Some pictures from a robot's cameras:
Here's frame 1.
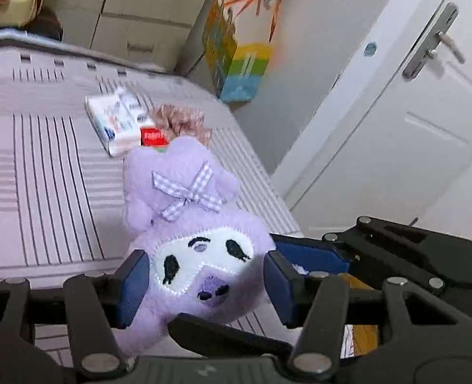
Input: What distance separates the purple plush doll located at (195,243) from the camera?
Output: 170 millimetres.
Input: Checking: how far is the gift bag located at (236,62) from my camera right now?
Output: 837 millimetres.
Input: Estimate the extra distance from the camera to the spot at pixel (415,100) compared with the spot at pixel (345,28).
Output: 164 millimetres.
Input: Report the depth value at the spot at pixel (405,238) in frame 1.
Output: 189 millimetres.
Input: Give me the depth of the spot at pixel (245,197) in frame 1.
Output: 469 millimetres.
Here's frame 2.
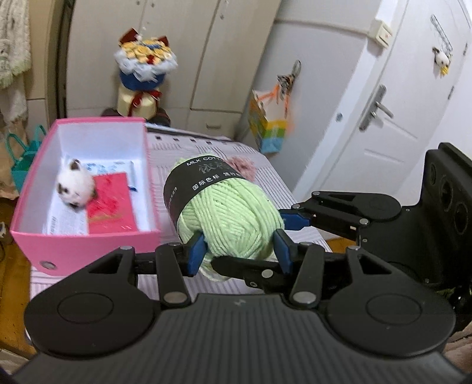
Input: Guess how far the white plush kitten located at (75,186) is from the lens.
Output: 286 millimetres.
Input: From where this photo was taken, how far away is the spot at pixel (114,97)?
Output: 946 millimetres.
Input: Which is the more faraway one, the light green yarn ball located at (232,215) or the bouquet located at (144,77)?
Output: The bouquet.
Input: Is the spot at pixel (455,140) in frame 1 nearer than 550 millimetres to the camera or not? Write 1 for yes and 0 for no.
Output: 0
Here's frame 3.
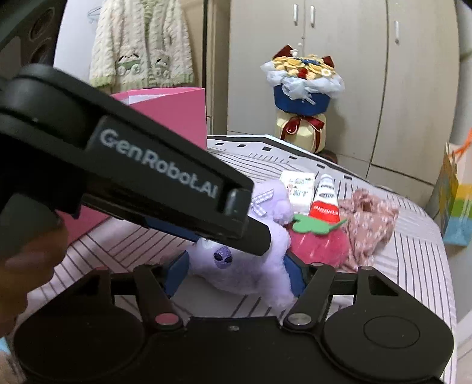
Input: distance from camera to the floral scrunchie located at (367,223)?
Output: 164 millimetres.
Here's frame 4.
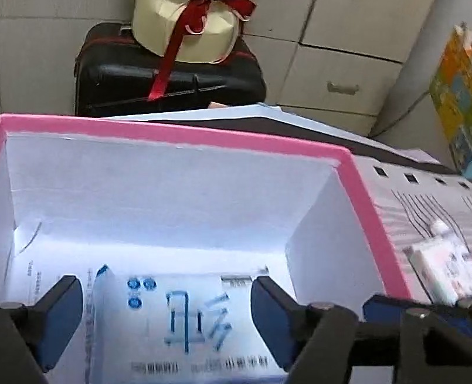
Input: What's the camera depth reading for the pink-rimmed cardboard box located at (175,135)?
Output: 238 millimetres.
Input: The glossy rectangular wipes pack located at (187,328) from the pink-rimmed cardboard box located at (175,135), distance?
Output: 115 millimetres.
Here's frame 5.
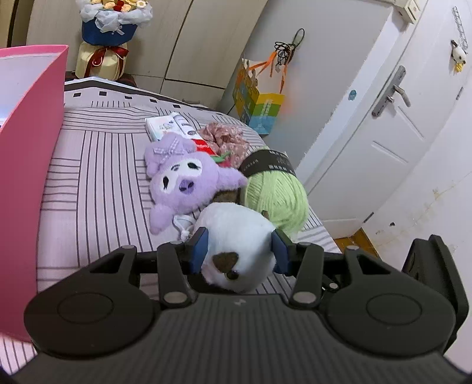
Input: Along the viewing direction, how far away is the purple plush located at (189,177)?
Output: 215 millimetres.
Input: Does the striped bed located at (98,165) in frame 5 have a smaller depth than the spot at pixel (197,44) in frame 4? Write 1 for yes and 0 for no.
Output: 1
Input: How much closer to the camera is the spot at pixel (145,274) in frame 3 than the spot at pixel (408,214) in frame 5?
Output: 1043 millimetres.
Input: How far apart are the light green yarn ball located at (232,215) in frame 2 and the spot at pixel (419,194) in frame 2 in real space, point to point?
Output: 1646 millimetres.
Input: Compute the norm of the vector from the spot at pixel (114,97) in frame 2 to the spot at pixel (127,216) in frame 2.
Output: 893 millimetres.
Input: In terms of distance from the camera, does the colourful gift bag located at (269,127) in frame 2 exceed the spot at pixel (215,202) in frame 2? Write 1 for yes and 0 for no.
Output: 1
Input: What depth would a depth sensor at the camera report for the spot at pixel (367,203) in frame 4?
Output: 247 millimetres.
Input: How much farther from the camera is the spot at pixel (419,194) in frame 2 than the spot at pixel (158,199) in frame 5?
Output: 956 millimetres.
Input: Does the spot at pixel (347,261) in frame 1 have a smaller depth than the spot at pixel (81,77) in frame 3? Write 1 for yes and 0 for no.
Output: 1
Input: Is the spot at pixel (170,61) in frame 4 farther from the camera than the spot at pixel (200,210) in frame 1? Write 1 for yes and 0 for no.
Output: 1
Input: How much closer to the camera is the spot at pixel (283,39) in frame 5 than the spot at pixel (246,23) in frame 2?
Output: 180 millimetres.
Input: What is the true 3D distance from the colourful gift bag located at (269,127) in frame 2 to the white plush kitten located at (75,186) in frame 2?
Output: 811 millimetres.
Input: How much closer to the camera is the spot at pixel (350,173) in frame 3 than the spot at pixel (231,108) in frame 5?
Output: 683 millimetres.
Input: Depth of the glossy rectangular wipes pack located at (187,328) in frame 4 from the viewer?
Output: 255 millimetres.
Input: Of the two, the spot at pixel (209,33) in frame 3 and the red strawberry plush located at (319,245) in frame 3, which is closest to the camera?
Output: The red strawberry plush located at (319,245) in frame 3.
